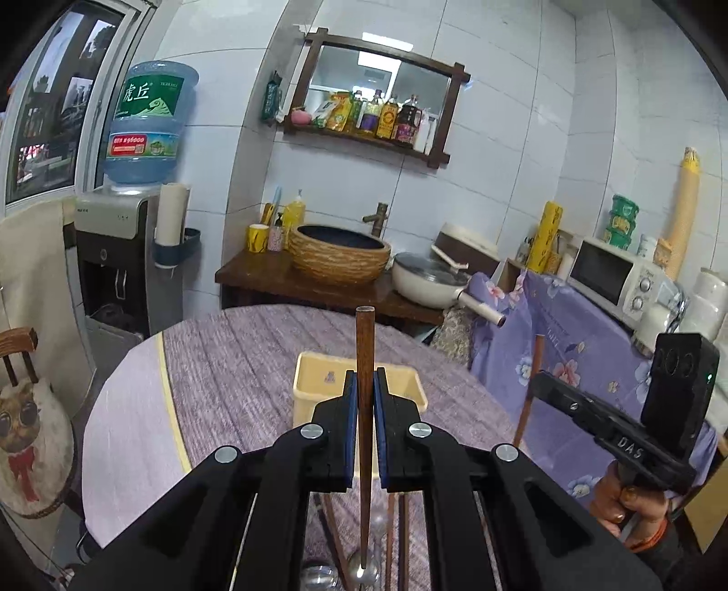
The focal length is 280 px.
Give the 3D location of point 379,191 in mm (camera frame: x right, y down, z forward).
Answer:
(66, -508, 1176)

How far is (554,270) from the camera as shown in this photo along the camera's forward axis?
1106 millimetres

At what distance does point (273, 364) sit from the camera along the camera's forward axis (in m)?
0.50

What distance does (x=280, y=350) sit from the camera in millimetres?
545

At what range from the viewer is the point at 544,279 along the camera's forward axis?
1050 mm

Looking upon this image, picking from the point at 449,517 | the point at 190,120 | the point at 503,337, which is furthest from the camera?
the point at 503,337

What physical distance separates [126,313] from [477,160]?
61.12 inches

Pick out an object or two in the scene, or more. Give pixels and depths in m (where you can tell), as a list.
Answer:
- woven-textured round basin (339, 255): 0.852 m
- bronze tap (379, 218): 1.139 m
- grey water dispenser (112, 255)
- dark wooden counter (273, 277): 0.874 m
- white microwave oven (619, 277)
- white tiled wall (501, 191): 1.199 m

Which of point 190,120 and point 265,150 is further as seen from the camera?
point 265,150

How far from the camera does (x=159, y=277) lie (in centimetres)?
68.7

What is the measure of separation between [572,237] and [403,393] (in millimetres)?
1237

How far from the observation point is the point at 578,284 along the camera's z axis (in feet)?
3.06

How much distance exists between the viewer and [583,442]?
0.61 meters

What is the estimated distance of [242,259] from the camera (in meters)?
0.96

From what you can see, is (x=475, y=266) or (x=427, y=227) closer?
(x=475, y=266)

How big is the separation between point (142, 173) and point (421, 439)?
35.33 inches

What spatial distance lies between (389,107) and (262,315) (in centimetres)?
96.1

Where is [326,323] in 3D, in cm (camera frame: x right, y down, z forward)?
(-9.6, 4.7, 69.3)
